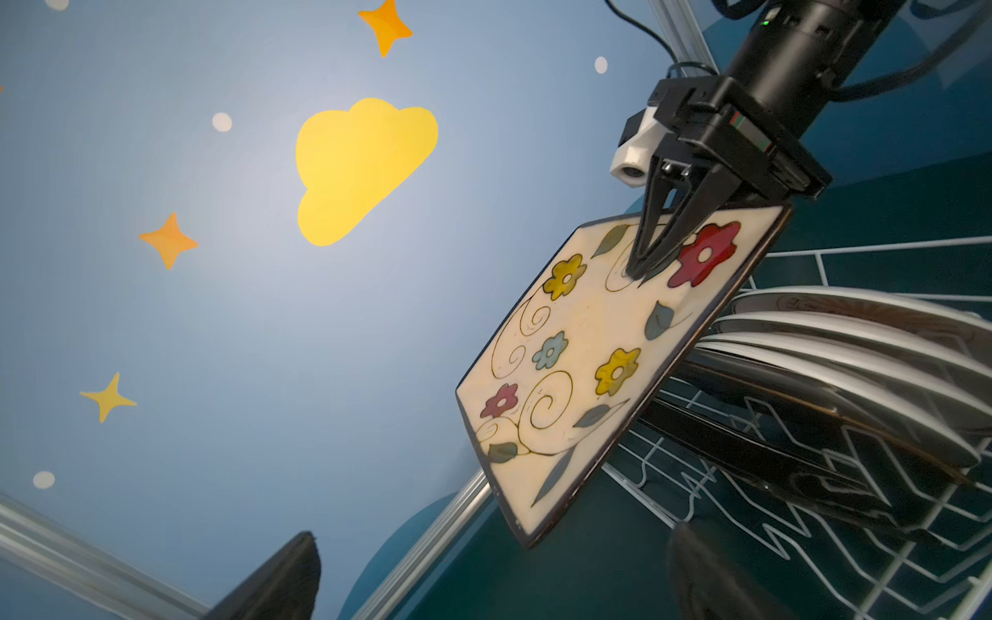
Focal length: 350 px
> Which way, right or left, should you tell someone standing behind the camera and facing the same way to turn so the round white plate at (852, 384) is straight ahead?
right
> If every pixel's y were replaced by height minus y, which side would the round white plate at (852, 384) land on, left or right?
right
